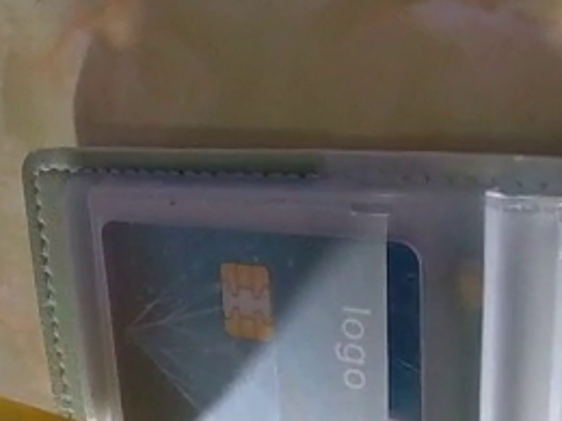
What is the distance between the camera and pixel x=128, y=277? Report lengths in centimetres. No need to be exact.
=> 14
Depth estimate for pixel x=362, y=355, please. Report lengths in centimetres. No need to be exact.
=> 12
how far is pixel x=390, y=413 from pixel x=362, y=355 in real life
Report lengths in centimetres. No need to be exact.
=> 1
